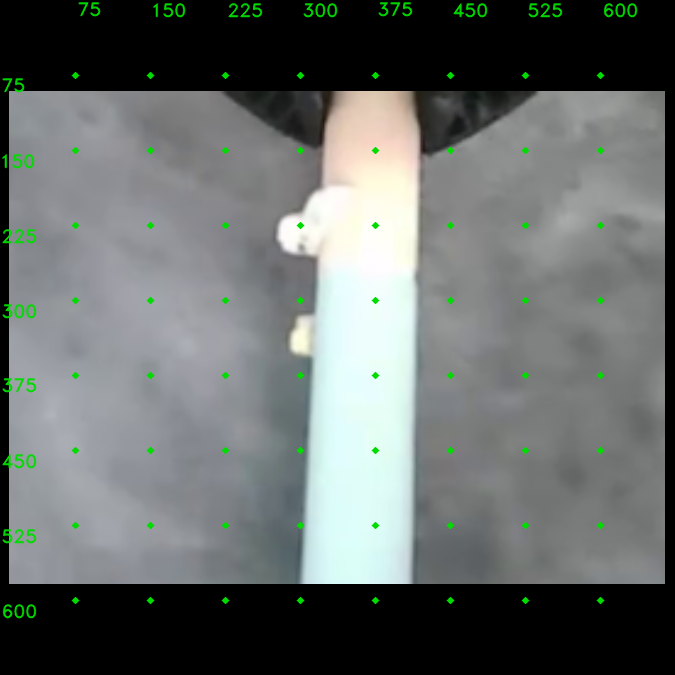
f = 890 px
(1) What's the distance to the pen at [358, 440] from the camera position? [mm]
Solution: 103 mm.
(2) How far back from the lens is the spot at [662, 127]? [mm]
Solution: 134 mm.
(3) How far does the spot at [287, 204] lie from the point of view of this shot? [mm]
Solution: 128 mm.
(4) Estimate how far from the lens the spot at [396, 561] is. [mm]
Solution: 101 mm.
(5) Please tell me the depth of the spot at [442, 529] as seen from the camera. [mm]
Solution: 114 mm.
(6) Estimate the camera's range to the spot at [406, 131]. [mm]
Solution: 115 mm.
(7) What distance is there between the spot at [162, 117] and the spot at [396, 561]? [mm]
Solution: 73 mm.
